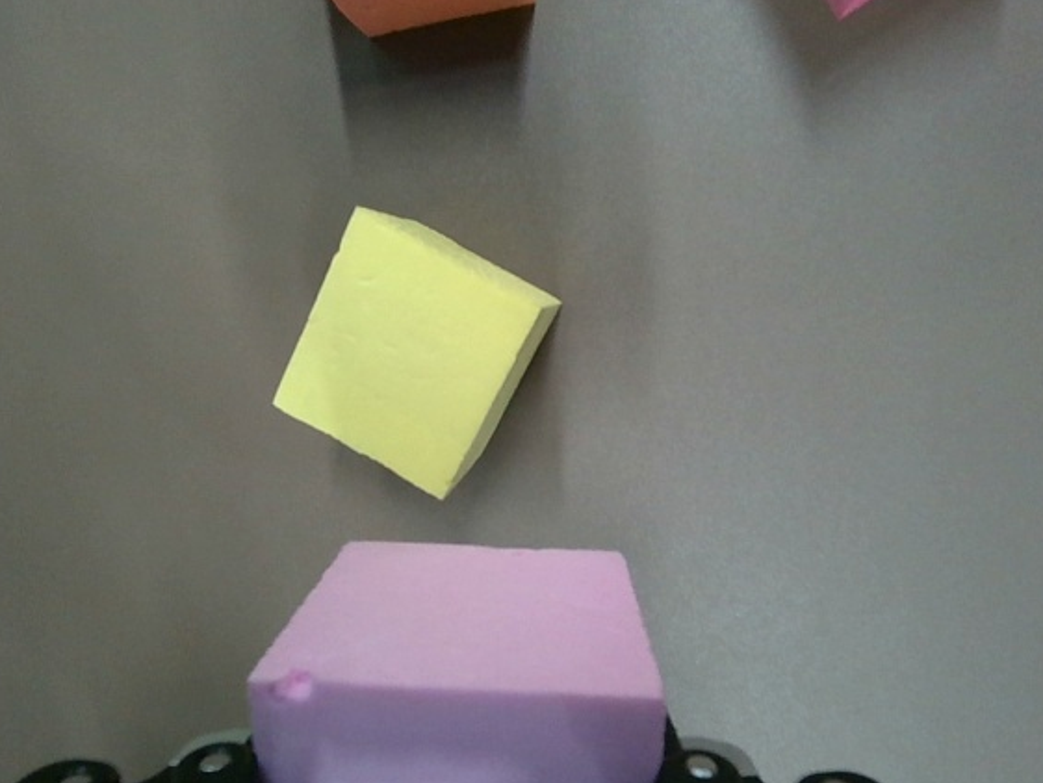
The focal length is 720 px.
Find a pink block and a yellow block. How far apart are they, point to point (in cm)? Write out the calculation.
Pink block: at (457, 707), depth ~ 11.1 cm
Yellow block: at (420, 336), depth ~ 20.2 cm
Gap across the image ~ 7.3 cm
Depth gap = 20.2 - 11.1 = 9.1 cm
Distance = sqrt(gap across the image**2 + depth gap**2) = sqrt(7.3**2 + 9.1**2) = 11.7 cm
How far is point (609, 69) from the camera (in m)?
0.236
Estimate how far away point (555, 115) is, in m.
0.241
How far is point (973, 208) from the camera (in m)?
0.231
